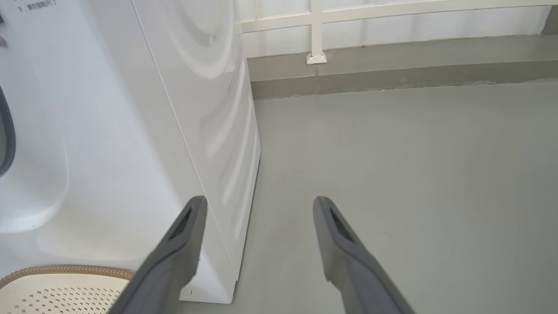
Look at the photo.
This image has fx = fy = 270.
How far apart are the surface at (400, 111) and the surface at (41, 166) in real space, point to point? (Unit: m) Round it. 0.80m
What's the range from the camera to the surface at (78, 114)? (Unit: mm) 186mm
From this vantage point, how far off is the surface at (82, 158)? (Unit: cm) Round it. 22cm
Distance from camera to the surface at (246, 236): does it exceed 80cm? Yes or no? no
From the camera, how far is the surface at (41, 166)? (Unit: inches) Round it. 10in
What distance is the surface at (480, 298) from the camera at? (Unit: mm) 407mm
